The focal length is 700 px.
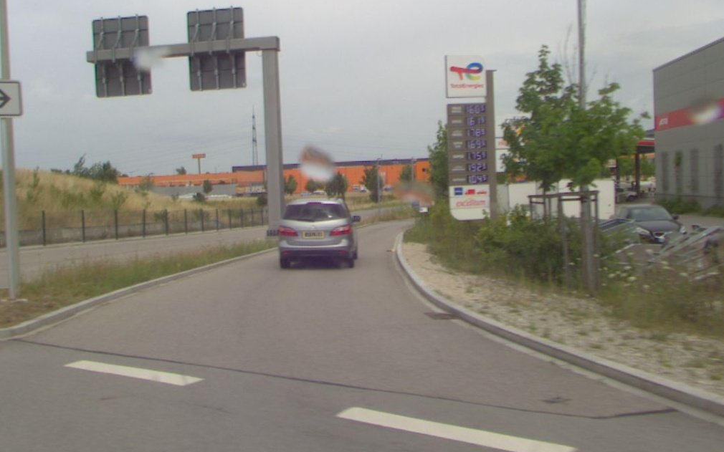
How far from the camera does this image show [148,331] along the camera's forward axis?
8.11 meters

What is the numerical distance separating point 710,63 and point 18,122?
39.3 meters

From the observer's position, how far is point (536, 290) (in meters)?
13.1

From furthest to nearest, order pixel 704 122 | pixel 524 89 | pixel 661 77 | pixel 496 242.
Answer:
pixel 661 77
pixel 704 122
pixel 496 242
pixel 524 89

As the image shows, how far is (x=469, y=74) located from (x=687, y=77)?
1001 inches

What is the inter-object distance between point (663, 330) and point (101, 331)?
6.38 metres

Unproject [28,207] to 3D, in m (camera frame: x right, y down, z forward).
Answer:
(-20.68, -1.11, 42.40)

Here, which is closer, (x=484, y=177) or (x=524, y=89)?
(x=524, y=89)

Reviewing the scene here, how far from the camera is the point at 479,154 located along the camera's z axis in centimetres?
2388

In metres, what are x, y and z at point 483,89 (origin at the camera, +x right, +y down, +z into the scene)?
(4.05, -4.42, 23.78)

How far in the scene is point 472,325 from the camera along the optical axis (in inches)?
330

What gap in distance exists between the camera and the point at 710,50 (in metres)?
39.9

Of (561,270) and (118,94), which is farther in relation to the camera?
(118,94)

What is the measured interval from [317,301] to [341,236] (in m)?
5.15

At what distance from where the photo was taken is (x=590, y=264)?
45.0 feet

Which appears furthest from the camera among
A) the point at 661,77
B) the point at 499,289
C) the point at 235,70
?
the point at 661,77

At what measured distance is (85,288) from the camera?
11362 mm

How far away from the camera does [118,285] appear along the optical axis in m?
11.9

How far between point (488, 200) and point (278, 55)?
9.39m

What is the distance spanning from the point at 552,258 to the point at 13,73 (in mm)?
11620

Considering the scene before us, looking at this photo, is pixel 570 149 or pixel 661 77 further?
pixel 661 77

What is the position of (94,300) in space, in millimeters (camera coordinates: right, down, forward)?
(-3963, 1060, 10220)

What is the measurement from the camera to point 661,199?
4847cm
